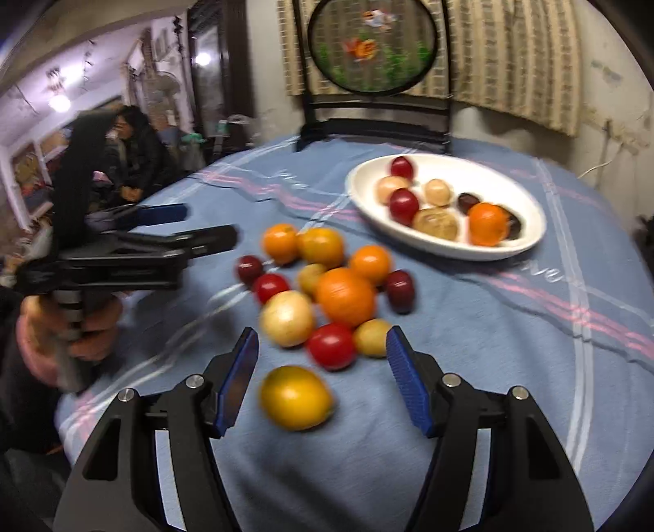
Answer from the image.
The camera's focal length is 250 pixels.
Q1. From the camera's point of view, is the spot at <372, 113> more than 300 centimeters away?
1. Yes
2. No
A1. 2

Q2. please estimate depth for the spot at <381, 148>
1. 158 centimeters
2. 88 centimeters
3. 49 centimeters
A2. 3

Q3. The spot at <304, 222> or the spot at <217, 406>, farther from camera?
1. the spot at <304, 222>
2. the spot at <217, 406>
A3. 1

